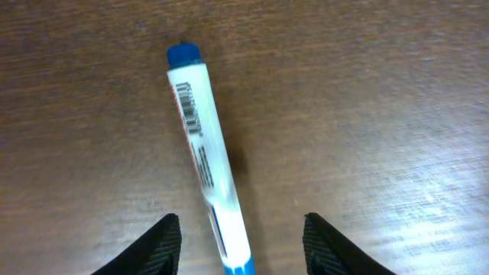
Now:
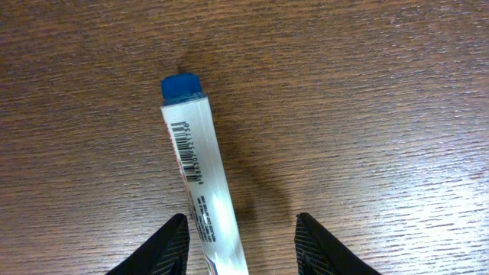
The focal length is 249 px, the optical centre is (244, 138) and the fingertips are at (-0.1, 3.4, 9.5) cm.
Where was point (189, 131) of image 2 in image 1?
[190, 90]
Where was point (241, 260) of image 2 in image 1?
[236, 205]
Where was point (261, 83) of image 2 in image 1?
[251, 54]
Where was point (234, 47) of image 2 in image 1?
[227, 23]
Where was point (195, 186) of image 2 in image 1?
[197, 138]
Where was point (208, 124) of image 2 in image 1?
[207, 85]
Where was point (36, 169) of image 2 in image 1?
[59, 133]
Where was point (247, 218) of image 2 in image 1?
[241, 172]
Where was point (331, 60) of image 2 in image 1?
[310, 33]
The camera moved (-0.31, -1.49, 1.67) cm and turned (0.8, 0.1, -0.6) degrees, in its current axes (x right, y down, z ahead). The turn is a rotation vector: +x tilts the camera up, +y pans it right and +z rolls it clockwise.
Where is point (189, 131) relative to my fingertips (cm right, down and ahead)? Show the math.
In image 1: (190, 90)
Lens distortion: small
Corrected for the turn = (190, 90) rotated by (-0.8, -0.1, 0.6) degrees = (190, 93)
Parallax in y = 93 - 131 = -38 px
Pixels from centre = 93 - 138 = -45 px
Depth = (focal length · move down - pixels from centre · move ahead) / parallax = (249 · (-1.49) - (-45) · 1.67) / (-38) = (-371.01 - (-75.15)) / (-38) = -295.86 / (-38) = 7.8 cm
Right of the camera = (x - centre x) · depth / focal length = (189 - 244) · 7.8 / 249 = -1.7 cm
Down from the camera = (y - centre y) · depth / focal length = (131 - 138) · 7.8 / 249 = -0.2 cm
Offset = (right, down, depth) - fingertips = (-1.7, -0.2, 7.8) - (-0.1, 3.4, 9.5) = (-1.6, -3.6, -1.7) cm
Would closing now pinch that exact spot? no
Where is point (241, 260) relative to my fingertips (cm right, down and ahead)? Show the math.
In image 1: (236, 205)
Lens distortion: small
Corrected for the turn = (236, 205) rotated by (-0.8, -0.1, 0.6) degrees = (235, 209)
Parallax in y = 209 - 260 = -51 px
Pixels from centre = 209 - 138 = 71 px
Depth = (focal length · move down - pixels from centre · move ahead) / parallax = (249 · (-1.49) - 71 · 1.67) / (-51) = (-371.01 - 118.57) / (-51) = -489.58 / (-51) = 9.6 cm
Right of the camera = (x - centre x) · depth / focal length = (241 - 244) · 9.6 / 249 = -0.1 cm
Down from the camera = (y - centre y) · depth / focal length = (260 - 138) · 9.6 / 249 = 4.7 cm
Offset = (right, down, depth) - fingertips = (-0.1, 4.7, 9.6) - (-0.1, 3.4, 9.5) = (0.0, 1.3, 0.1) cm
Would closing now pinch that exact spot? maybe
